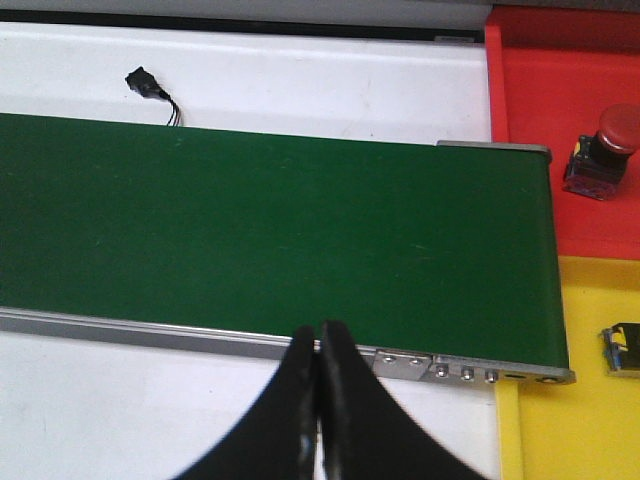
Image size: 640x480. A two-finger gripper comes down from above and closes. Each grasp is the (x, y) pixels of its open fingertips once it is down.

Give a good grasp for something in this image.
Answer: [[133, 102], [163, 75]]

